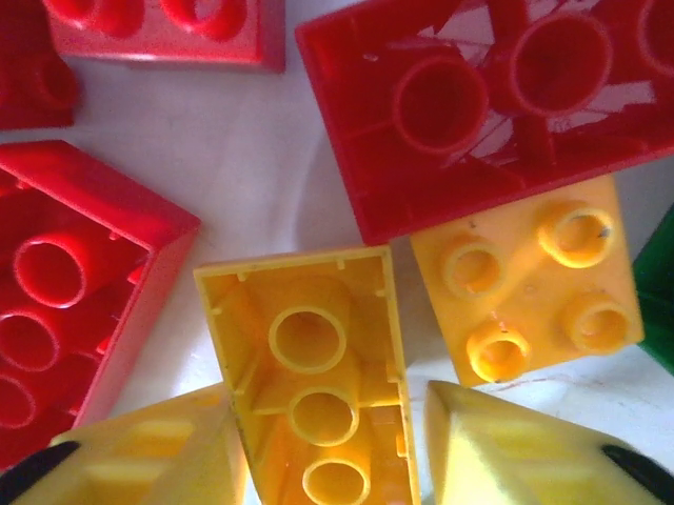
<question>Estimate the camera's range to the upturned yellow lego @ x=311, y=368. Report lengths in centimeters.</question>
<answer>7.0 cm.</answer>
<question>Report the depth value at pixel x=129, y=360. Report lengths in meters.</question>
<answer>0.091 m.</answer>
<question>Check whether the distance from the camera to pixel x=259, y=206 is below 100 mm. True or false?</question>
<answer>True.</answer>
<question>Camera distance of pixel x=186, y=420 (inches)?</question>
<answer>2.8 in.</answer>
